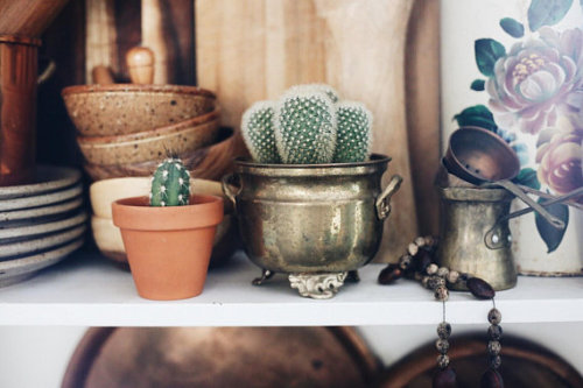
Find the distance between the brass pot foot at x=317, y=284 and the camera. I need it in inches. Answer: about 29 in
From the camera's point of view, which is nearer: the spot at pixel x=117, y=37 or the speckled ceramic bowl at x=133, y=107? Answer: the speckled ceramic bowl at x=133, y=107
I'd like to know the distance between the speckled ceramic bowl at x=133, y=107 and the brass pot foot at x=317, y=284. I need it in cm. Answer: about 24 cm
